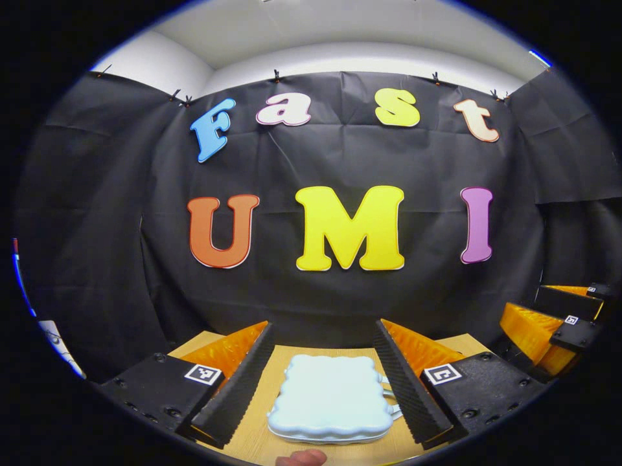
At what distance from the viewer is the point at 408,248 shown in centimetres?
58.7

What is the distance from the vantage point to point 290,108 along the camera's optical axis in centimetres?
66.5

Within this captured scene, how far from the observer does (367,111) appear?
2.055ft

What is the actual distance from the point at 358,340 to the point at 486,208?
0.714 meters

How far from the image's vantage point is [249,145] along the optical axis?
67.6 cm

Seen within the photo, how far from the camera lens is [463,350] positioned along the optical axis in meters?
0.435

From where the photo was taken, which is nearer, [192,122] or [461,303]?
[461,303]

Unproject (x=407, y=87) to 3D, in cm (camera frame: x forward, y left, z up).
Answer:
(61.3, -40.2, 74.2)

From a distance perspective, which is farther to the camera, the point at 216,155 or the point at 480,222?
the point at 216,155

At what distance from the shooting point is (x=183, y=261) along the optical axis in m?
0.684

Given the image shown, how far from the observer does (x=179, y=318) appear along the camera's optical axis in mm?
671

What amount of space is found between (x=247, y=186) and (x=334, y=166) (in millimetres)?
305

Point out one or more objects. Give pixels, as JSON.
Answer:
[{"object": "suitcase", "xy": [331, 400]}]

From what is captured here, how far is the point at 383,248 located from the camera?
1.959 ft

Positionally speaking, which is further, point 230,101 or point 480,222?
point 230,101

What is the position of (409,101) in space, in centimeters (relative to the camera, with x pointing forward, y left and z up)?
(60.4, -38.6, 61.8)

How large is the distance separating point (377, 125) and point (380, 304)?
0.702m

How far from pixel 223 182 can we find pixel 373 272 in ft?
2.050
